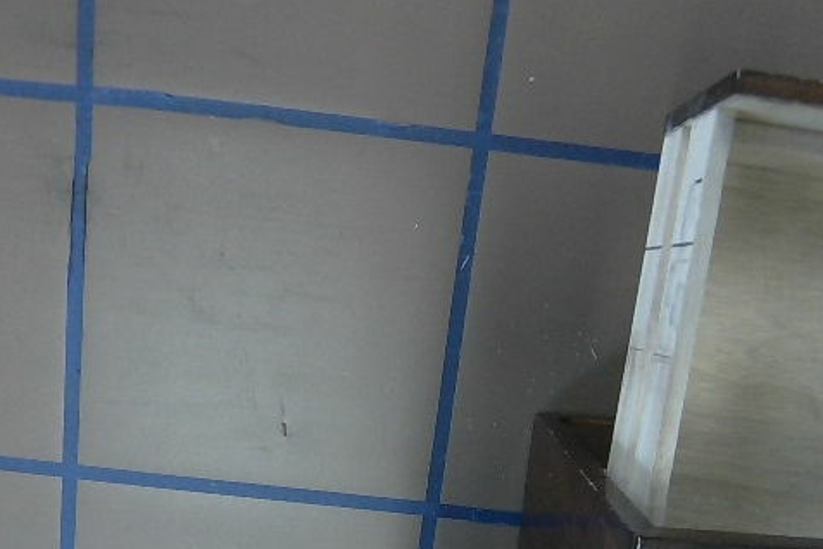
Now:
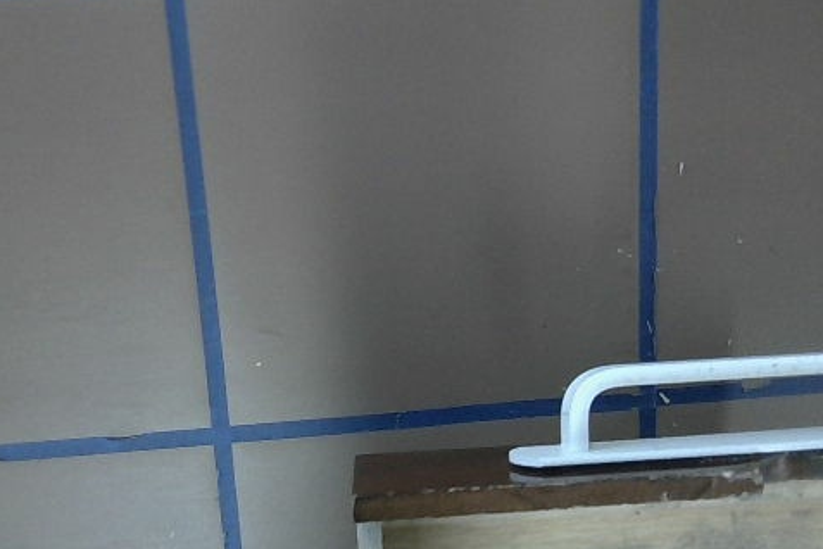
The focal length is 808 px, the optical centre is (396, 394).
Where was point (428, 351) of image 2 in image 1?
[685, 99]
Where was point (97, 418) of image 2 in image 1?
[377, 101]
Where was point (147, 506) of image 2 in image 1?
[400, 195]
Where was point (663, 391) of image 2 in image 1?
out of view
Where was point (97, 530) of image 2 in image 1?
[350, 209]
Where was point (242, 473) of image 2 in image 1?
[492, 179]
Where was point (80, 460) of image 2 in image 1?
[351, 138]
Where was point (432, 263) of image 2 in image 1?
[708, 17]
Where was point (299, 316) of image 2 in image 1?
[579, 42]
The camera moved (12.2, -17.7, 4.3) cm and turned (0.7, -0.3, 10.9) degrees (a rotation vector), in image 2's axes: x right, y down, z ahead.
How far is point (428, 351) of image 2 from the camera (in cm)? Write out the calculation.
Same point in image 1: (685, 99)
Lens distortion: small
With the camera's turn undone = (685, 99) rotated by (-0.7, 0.3, -10.9) degrees = (628, 60)
Disparity in y = 60 - 351 = -291 px
Pixels from centre = 60 - 394 = -334 px
Depth = (focal length · move down - pixels from centre · move ahead) / disparity = (808 · (-17.7) - (-334) · 4.3) / (-291) = (-14301.6 - (-1436.2)) / (-291) = -12865.4 / (-291) = 44.2 cm
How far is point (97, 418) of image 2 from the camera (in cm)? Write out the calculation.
Same point in image 1: (377, 101)
Lens distortion: small
With the camera's turn undone = (377, 101) rotated by (-0.7, 0.3, -10.9) degrees = (327, 121)
Disparity in y = 121 - 418 = -297 px
Pixels from centre = 121 - 394 = -273 px
Depth = (focal length · move down - pixels from centre · move ahead) / disparity = (808 · (-17.7) - (-273) · 4.3) / (-297) = (-14301.6 - (-1173.9)) / (-297) = -13127.7 / (-297) = 44.2 cm
